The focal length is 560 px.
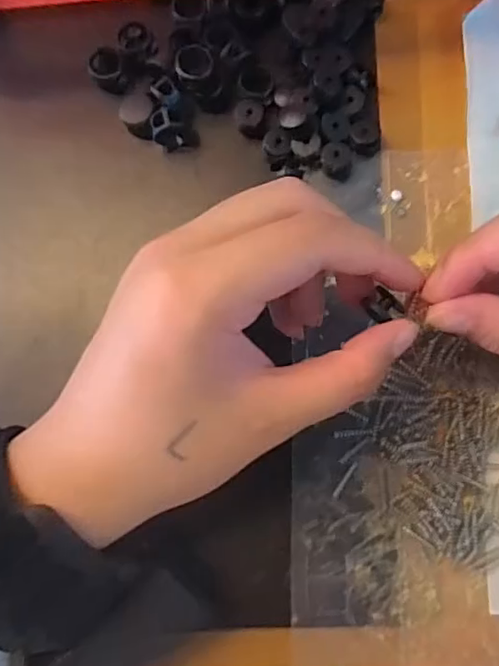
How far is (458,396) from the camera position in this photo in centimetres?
22.5

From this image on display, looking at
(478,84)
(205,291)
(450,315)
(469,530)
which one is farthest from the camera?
(478,84)

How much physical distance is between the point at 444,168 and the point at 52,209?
17.8cm

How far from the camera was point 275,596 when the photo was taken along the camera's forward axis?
0.227 metres

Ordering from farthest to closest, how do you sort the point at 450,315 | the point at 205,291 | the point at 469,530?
the point at 469,530 > the point at 450,315 > the point at 205,291

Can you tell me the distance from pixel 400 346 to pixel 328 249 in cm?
4.4

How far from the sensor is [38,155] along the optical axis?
271 mm

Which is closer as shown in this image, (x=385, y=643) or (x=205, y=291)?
(x=205, y=291)

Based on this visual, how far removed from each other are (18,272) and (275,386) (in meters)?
0.147

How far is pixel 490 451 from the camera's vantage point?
221mm

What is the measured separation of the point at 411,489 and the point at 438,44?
203mm

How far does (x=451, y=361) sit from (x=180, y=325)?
0.126 meters

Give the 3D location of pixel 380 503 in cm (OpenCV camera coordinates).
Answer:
(5.4, 6.9, 22.7)

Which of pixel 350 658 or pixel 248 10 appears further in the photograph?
pixel 248 10

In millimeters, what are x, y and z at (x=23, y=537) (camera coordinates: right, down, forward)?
(-63, 58, 171)

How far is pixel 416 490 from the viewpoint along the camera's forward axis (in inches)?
8.70

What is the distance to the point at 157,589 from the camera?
0.665 feet

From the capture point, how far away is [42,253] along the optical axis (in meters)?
0.262

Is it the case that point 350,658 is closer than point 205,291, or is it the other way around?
point 205,291

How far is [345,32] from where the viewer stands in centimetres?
24.9

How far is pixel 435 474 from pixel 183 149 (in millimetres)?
184

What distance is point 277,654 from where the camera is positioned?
22.4cm

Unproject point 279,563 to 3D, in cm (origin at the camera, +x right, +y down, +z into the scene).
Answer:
(1.3, 9.2, 22.9)
